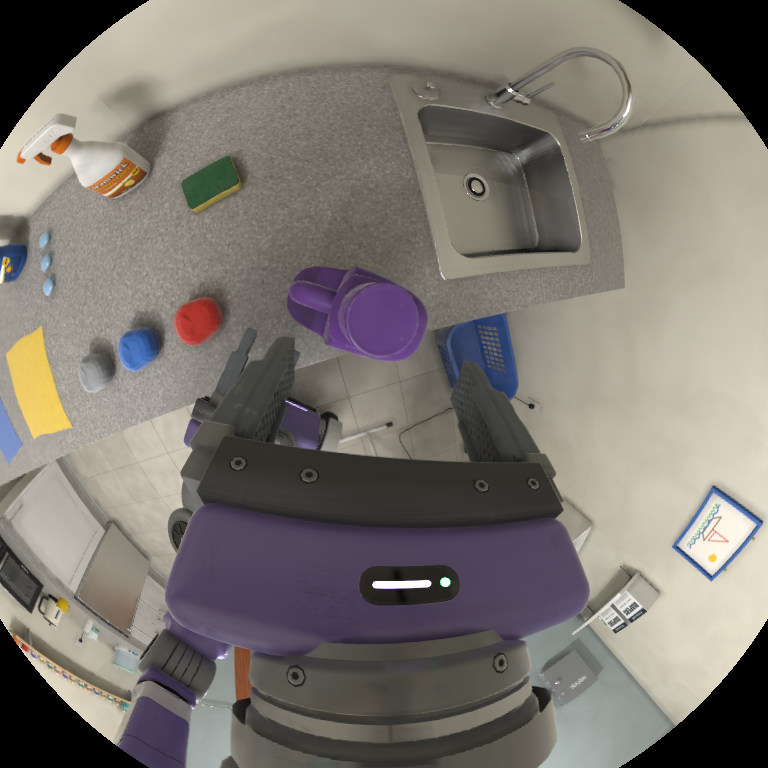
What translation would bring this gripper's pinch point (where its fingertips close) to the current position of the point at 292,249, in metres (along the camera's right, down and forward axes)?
(-0.150, -0.218, 0.246)

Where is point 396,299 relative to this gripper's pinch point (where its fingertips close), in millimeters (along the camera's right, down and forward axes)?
(13, -54, 38)

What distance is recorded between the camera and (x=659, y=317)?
0.604 metres

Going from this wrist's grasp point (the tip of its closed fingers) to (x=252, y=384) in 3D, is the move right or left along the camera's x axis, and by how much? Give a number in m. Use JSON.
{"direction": "left", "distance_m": 0.048}

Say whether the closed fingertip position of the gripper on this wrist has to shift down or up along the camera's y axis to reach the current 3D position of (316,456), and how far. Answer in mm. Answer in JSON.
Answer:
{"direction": "down", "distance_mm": 26}

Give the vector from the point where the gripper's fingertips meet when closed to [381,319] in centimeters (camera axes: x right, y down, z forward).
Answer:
(0.2, -3.9, 4.0)

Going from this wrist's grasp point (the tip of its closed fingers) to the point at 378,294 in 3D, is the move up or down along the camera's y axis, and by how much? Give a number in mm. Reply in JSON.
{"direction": "up", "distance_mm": 56}

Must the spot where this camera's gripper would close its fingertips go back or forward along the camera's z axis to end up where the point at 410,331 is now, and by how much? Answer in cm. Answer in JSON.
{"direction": "forward", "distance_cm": 4.9}

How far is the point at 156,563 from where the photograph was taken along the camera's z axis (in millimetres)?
1476

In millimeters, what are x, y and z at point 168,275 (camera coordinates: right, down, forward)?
(-379, -191, 344)

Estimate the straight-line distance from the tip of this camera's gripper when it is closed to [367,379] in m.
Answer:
1.343

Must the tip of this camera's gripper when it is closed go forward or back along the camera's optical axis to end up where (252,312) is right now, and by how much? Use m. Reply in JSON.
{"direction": "forward", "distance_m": 0.262}

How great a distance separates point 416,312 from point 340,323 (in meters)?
0.061

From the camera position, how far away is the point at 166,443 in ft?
4.118

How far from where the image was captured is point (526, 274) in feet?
1.760

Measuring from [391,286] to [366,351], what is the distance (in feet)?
0.167

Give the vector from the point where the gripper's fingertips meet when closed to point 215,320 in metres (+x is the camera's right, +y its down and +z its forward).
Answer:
(-0.261, -0.092, 0.208)

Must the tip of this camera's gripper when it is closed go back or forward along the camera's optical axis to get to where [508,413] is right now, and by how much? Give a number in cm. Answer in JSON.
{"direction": "back", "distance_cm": 4.1}

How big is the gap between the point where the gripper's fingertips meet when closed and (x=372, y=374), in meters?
1.340

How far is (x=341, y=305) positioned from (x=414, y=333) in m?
0.063
